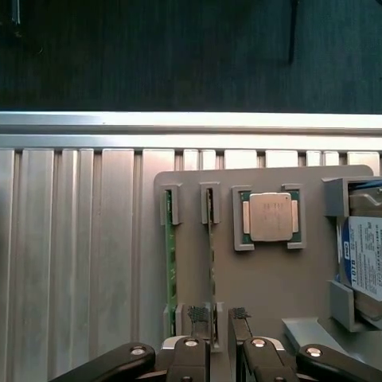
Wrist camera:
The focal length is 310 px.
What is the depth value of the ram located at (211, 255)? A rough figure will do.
28 centimetres
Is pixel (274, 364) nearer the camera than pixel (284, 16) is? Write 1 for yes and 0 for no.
1
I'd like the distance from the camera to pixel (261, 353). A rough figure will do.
10 centimetres
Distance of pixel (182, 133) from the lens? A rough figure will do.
31 centimetres
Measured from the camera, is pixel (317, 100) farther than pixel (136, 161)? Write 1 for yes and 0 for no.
1
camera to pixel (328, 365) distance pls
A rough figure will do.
9 centimetres
